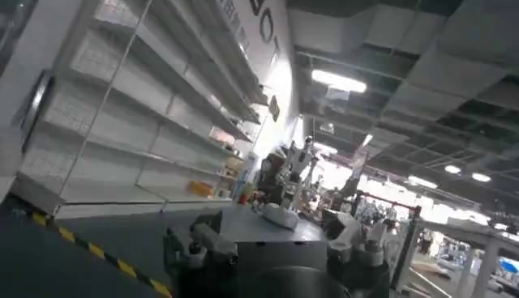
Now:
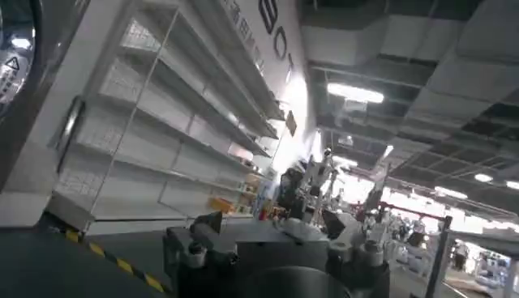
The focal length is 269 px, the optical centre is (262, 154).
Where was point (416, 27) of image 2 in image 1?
[402, 18]
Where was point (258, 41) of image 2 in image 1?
[243, 22]
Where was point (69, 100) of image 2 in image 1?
[35, 74]
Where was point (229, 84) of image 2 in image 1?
[211, 66]
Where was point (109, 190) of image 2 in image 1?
[82, 172]
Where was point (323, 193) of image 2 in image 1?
[303, 179]
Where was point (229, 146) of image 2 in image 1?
[210, 129]
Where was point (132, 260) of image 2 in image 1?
[105, 245]
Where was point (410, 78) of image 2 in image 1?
[393, 70]
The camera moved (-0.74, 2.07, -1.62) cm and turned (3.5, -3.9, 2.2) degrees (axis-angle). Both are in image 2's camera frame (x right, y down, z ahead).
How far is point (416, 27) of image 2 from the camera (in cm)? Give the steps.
In image 1: (402, 18)
Lens distortion: small
With the camera's turn undone = (402, 18) rotated by (-3.5, 3.9, -2.2) degrees = (416, 28)
Parallax in y = 28 - 27 = 1 px, too small to triangulate
Depth ≈ 411.9 cm
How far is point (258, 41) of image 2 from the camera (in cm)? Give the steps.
In image 1: (243, 22)
Lens distortion: small
With the camera's turn undone = (243, 22) rotated by (-3.5, 3.9, -2.2) degrees = (257, 43)
Parallax in y = 43 - 41 = 2 px, too small to triangulate
Depth ≈ 378.3 cm
